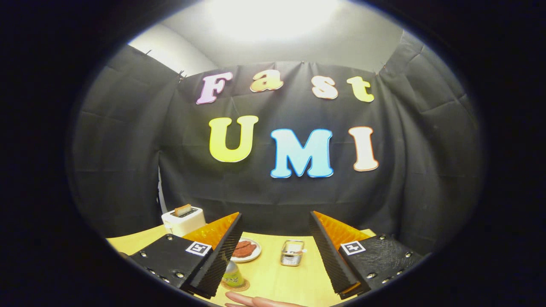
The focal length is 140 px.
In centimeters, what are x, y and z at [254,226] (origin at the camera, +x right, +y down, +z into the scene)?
(-12.1, 44.5, 71.0)

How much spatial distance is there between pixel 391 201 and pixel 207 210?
1159 mm

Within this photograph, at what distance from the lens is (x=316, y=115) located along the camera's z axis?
0.770 m

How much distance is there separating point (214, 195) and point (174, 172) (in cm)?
39.3

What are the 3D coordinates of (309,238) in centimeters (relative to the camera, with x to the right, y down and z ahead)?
(16.2, 44.9, 57.0)

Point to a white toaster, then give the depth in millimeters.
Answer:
(184, 219), 426 millimeters

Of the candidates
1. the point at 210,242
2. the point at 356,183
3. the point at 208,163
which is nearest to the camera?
the point at 210,242

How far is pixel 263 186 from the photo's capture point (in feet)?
2.431

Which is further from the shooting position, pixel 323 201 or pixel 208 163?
pixel 208 163

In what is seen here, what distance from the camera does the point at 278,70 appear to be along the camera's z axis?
0.868 meters

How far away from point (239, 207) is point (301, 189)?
374mm

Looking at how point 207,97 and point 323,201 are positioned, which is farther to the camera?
point 207,97

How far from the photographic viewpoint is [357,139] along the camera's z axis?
71.2 centimetres

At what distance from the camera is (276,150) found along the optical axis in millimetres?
763

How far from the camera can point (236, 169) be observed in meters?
0.771

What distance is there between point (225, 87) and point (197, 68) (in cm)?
123.6

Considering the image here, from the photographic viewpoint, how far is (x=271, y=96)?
82.3 cm

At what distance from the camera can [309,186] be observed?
0.714 metres

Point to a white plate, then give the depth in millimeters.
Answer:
(257, 252), 421 millimeters

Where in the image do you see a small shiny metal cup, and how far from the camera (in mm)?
(292,252), 382 mm

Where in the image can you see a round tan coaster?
[245,285]
